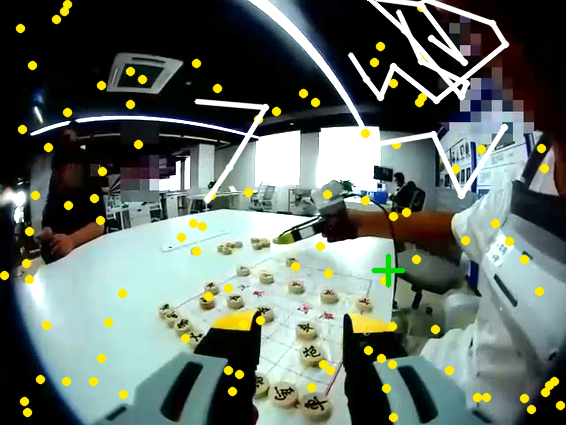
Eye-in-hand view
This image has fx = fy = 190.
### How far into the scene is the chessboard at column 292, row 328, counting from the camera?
about 0.22 m

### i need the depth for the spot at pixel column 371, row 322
about 0.09 m

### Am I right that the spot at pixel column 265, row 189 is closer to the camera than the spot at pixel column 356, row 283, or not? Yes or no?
no

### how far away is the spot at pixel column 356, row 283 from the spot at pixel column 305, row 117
about 4.58 m

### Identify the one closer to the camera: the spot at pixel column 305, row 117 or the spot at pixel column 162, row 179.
the spot at pixel column 162, row 179

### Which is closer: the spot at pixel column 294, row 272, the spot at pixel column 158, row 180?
the spot at pixel column 294, row 272

